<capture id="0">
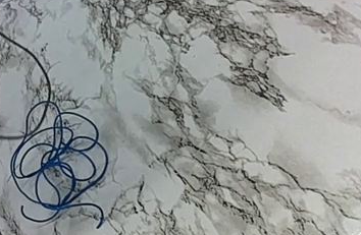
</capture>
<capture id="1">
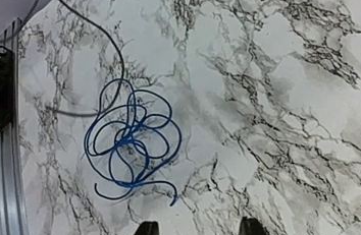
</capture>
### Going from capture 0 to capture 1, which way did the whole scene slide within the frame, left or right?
Right

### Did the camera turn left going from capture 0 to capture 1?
Yes

